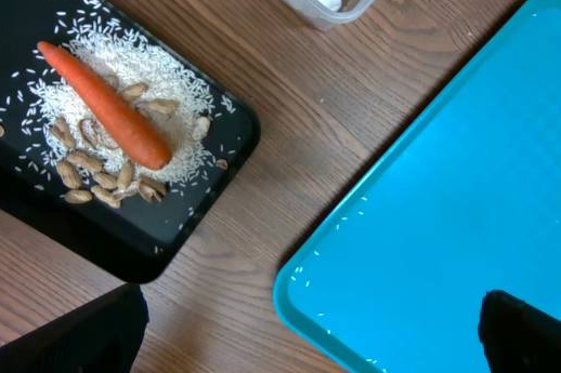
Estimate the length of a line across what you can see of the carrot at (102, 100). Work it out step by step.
Real span ≈ 13.4 cm
Endpoints: (49, 43), (163, 166)
Apparent span = √((163 − 49)² + (166 − 43)²) = 168 px
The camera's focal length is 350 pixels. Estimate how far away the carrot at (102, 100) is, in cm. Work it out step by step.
Distance from the camera = focal length × real span ÷ apparent span = 350 × 13.4 ÷ 168 = 27.9 cm
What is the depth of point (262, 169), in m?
0.328
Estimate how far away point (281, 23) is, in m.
0.302
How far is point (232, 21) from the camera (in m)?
0.298
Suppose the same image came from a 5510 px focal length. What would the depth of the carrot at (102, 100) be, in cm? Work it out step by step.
Distance from the camera = focal length × real span ÷ apparent span = 5510 × 13.4 ÷ 168 = 439.5 cm
